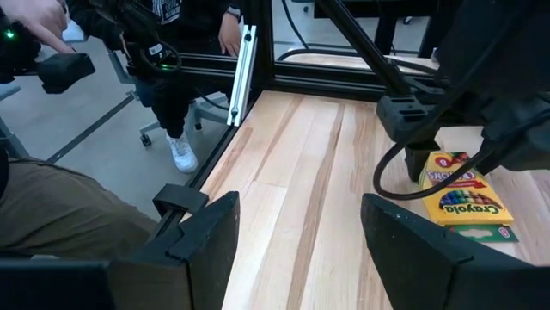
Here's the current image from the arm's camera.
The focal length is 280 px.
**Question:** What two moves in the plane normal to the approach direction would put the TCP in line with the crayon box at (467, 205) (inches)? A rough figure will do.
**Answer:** right by 7 and down by 4

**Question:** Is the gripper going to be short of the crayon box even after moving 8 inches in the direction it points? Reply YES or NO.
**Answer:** NO

